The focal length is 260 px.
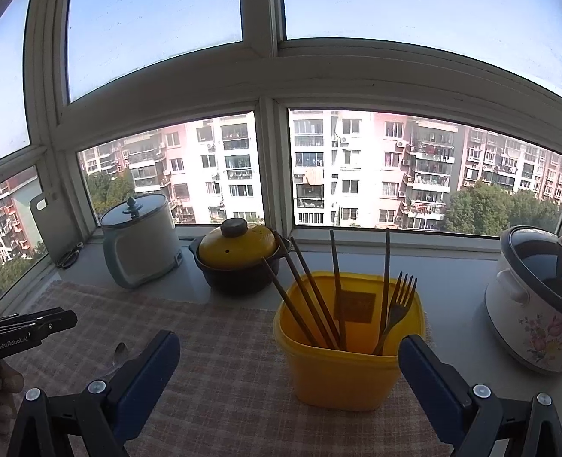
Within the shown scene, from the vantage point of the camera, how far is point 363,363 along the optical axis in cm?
18.7

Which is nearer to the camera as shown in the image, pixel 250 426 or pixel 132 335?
pixel 250 426

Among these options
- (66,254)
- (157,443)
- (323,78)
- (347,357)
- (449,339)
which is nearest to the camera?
(347,357)

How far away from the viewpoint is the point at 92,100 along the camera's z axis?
0.52 metres

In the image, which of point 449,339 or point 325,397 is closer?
point 325,397

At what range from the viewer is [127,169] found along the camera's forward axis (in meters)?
0.66

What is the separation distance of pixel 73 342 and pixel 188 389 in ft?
0.94

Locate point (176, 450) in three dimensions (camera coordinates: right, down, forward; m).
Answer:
(-0.132, 0.264, 0.217)

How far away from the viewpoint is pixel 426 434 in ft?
0.68

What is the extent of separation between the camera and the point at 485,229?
0.55 meters

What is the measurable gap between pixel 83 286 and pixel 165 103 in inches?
18.95

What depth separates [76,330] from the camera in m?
0.39

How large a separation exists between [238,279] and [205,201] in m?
0.30

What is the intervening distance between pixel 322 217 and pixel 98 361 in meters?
0.57

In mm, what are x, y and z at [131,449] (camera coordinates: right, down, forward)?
(-198, 274, 207)

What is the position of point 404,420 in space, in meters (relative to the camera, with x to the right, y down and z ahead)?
(0.152, 0.231, 0.235)

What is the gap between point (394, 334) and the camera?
271 mm

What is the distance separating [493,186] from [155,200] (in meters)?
0.81

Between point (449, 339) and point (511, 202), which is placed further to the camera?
point (511, 202)

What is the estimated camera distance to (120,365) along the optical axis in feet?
1.06

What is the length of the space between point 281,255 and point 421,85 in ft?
1.36

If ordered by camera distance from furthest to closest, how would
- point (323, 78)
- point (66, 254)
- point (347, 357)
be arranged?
point (66, 254), point (323, 78), point (347, 357)

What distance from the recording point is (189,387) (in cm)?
30.5
